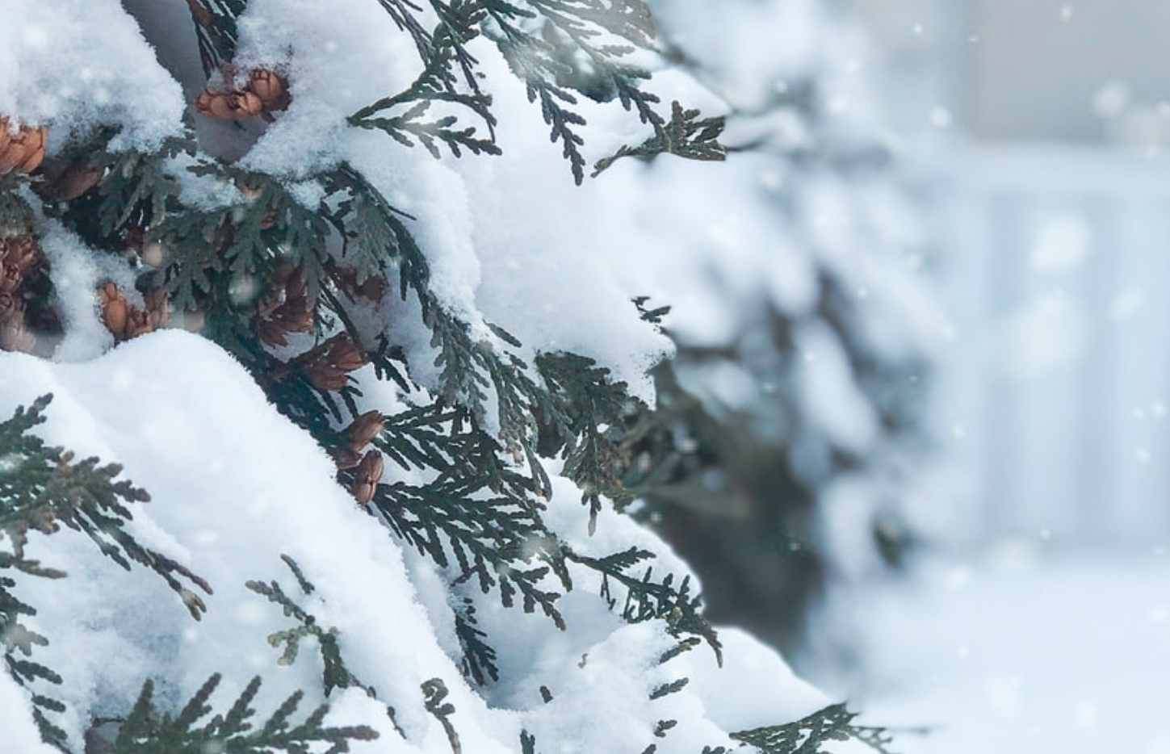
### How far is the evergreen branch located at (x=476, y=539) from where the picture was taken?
44.9cm

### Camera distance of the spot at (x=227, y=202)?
42.0cm

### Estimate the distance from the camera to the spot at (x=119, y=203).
41.7cm

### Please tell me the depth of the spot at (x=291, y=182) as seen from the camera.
42.4cm

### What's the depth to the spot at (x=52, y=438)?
38.4cm

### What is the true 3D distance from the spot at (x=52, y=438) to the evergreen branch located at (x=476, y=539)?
10.3cm

